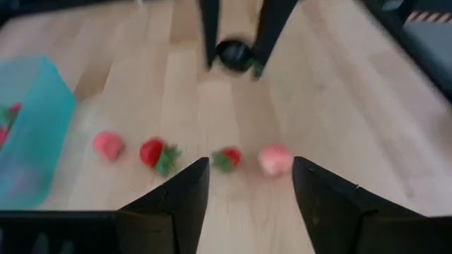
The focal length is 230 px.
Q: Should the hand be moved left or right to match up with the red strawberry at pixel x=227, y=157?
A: left
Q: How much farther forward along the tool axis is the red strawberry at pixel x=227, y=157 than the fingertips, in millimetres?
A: approximately 103 mm
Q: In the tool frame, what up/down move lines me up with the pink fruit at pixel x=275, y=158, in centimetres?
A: 4.1 cm down
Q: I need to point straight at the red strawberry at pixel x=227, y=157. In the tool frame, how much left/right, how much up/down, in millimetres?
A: 12 mm to the left and 46 mm down
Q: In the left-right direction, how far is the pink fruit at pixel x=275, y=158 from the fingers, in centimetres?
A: 3.3 cm to the right
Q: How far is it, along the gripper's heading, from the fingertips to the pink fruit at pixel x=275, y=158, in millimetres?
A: approximately 91 mm
